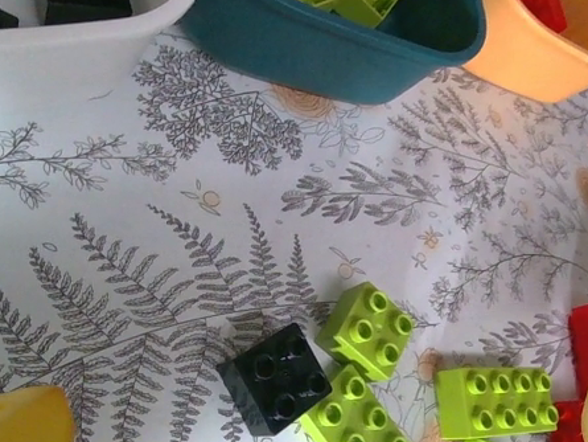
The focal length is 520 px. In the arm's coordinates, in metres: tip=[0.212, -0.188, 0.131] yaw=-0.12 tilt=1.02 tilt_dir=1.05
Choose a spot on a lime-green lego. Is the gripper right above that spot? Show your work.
Lime-green lego: at (371, 327)
Going straight down, the gripper lands at: (153, 440)
Error right in the image ≈ 0.079 m
Error up in the image ≈ 0.045 m
Image right, in the arm's axes = (cos(yaw), sin(yaw)) = (cos(-0.12), sin(-0.12)) = (0.993, -0.120)
Image up, in the arm's axes = (-sin(yaw), cos(yaw)) = (0.120, 0.993)
Move = error right × image right + error up × image up = 0.079 × (0.993, -0.120) + 0.045 × (0.120, 0.993) = (0.084, 0.035) m
Target = tip + move = (0.212, -0.188) + (0.084, 0.035) = (0.296, -0.153) m
Distance to move = √(0.084² + 0.035²) = 0.091 m
Lined up (within 0.02 m)? 0.091 ≥ 0.02, so no
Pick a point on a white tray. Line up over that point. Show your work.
White tray: at (49, 60)
Going straight down, the gripper lands at: (153, 440)
Error right in the image ≈ -0.061 m
Error up in the image ≈ 0.105 m
Image right, in the arm's axes = (cos(yaw), sin(yaw)) = (cos(-0.12), sin(-0.12)) = (0.993, -0.120)
Image up, in the arm's axes = (-sin(yaw), cos(yaw)) = (0.120, 0.993)
Move = error right × image right + error up × image up = -0.061 × (0.993, -0.120) + 0.105 × (0.120, 0.993) = (-0.048, 0.112) m
Target = tip + move = (0.212, -0.188) + (-0.048, 0.112) = (0.164, -0.076) m
Distance to move = √((-0.048)² + 0.112²) = 0.122 m
Lined up to begin with (within 0.02 m)? 0.122 ≥ 0.02, so no
